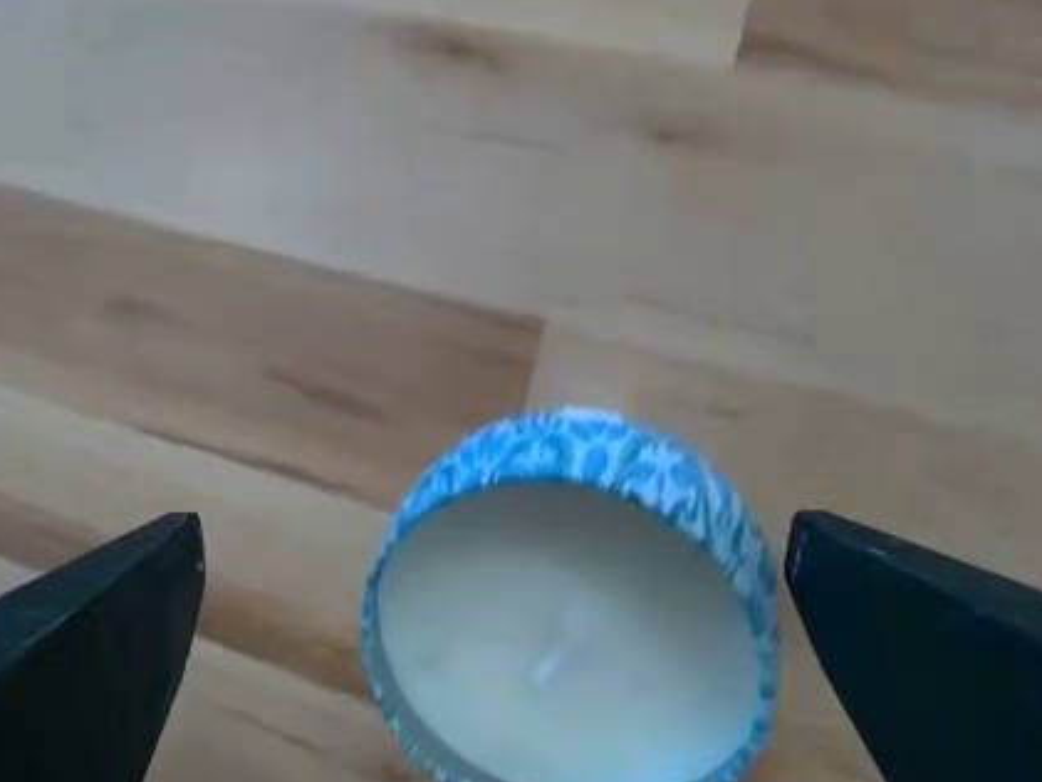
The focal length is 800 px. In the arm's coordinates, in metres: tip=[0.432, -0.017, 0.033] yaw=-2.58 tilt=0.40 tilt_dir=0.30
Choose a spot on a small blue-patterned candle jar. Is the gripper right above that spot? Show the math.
Small blue-patterned candle jar: at (570, 624)
Going straight down, the gripper lands at: (513, 538)
Offset right in the picture ≈ 0.008 m
Offset up in the picture ≈ -0.011 m
Picture right, in the arm's axes = (cos(yaw), sin(yaw)) = (cos(-2.58), sin(-2.58)) = (-0.846, -0.533)
Picture up, in the arm's axes = (-sin(yaw), cos(yaw)) = (0.533, -0.846)
Move = offset right × picture right + offset up × picture up = 0.008 × (-0.846, -0.533) + (-0.011) × (0.533, -0.846) = (-0.013, 0.005) m
Goal = tip + move = (0.432, -0.017) + (-0.013, 0.005) = (0.419, -0.012) m
Distance to move = √((-0.013)² + 0.005²) = 0.014 m
Lined up (within 0.02 m)? 0.014 < 0.02, so yes
